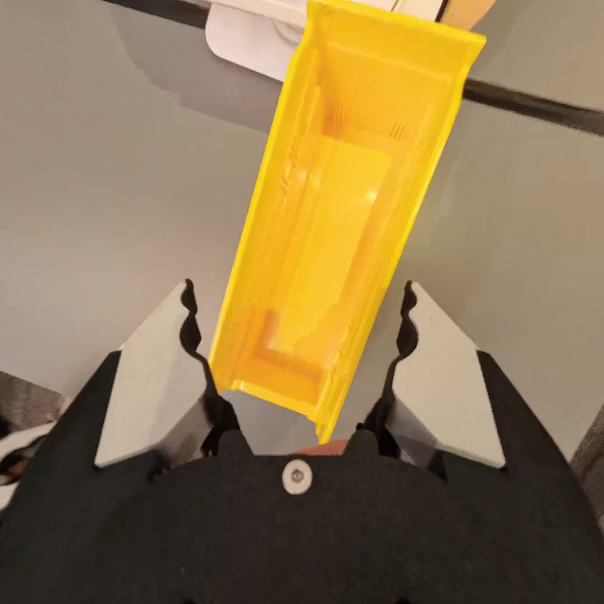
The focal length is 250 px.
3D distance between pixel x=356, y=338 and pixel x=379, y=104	21 centimeters.
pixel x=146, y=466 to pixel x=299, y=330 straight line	26 centimeters.
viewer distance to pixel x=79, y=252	39 centimeters.
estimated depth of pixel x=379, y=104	22 centimeters.
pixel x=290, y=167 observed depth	22 centimeters.
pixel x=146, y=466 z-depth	5 centimeters.
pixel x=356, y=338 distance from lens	22 centimeters.
